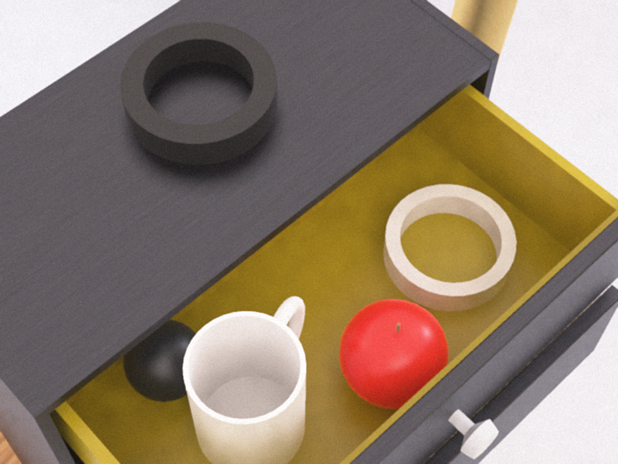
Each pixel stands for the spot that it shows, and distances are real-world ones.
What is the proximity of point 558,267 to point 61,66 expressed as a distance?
1.89 m

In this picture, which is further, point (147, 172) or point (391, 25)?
point (391, 25)

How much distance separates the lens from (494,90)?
2388 mm

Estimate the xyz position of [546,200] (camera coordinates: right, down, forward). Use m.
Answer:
(0.178, -0.024, 0.803)

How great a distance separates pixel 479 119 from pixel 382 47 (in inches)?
3.66

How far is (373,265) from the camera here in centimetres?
81.2

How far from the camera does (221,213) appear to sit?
2.312 ft

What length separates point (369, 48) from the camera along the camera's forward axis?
2.563ft

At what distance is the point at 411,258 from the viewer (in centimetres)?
81.5

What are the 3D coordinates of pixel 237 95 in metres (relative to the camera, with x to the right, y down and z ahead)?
(-0.051, -0.097, 0.757)

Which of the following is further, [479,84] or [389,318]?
[479,84]

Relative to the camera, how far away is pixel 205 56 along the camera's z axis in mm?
768

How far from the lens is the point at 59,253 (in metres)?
0.69

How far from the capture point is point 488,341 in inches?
26.35

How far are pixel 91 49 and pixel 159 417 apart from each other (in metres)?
1.82

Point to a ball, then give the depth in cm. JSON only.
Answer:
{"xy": [160, 363], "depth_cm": 71.0}

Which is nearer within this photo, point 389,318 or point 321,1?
point 389,318

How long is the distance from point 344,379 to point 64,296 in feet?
0.69
